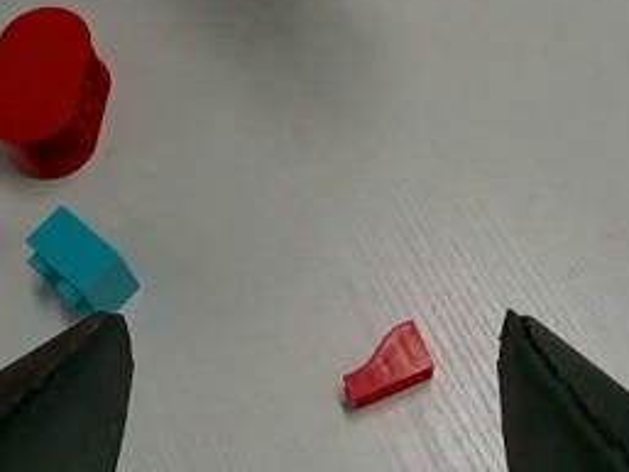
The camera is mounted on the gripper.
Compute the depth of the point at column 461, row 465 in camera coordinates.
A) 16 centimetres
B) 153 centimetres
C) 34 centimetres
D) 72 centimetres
C)
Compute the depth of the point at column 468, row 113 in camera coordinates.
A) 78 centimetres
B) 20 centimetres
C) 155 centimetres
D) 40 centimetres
D)
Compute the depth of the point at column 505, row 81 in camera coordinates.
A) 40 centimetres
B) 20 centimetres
A)
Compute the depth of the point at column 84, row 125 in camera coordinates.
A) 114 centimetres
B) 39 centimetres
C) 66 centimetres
B)
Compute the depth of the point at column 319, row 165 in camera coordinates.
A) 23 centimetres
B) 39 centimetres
B)
